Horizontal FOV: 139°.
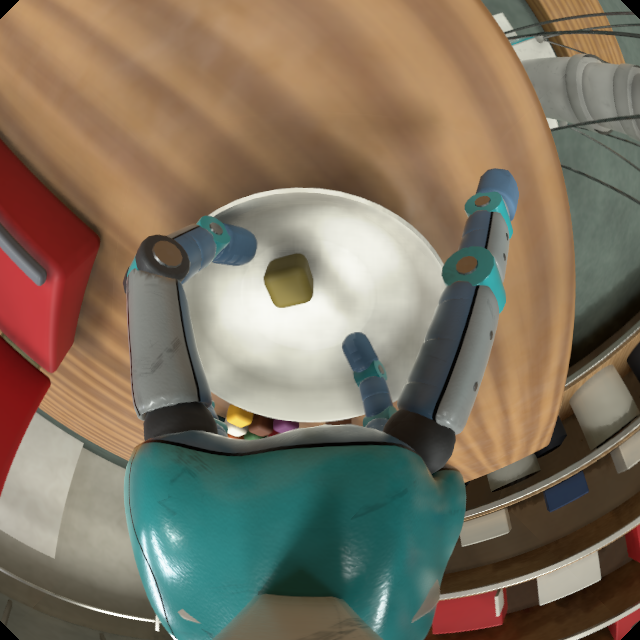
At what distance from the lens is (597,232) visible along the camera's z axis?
2.688 feet

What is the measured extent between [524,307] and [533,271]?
0.119 ft

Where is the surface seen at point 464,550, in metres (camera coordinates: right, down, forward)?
(1.237, 1.973, 1.405)

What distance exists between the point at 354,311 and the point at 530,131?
0.518 feet

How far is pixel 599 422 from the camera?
2.860 feet

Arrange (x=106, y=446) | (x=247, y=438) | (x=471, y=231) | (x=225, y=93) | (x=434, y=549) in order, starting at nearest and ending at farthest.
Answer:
(x=434, y=549) < (x=471, y=231) < (x=225, y=93) < (x=247, y=438) < (x=106, y=446)

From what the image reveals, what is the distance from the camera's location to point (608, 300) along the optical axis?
3.714 feet

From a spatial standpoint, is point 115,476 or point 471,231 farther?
point 115,476

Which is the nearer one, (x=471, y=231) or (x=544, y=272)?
(x=471, y=231)

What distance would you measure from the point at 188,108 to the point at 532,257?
22.8cm

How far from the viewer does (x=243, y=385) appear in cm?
17.1

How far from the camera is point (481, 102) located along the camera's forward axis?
0.272ft

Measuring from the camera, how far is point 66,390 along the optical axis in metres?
0.27

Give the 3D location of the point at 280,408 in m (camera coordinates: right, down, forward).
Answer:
(-0.027, 0.062, 0.176)

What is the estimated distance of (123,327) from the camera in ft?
0.60

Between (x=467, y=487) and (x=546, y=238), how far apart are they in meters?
2.57

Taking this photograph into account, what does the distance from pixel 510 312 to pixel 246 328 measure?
203 mm

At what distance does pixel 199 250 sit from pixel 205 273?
6.7cm

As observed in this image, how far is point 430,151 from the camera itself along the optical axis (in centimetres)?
10.5

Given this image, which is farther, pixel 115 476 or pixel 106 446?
pixel 115 476

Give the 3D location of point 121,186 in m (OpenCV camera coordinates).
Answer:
(-0.114, -0.077, 0.108)

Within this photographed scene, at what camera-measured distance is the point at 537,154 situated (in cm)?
9.5

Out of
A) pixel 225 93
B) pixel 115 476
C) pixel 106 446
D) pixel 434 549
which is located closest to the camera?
pixel 434 549
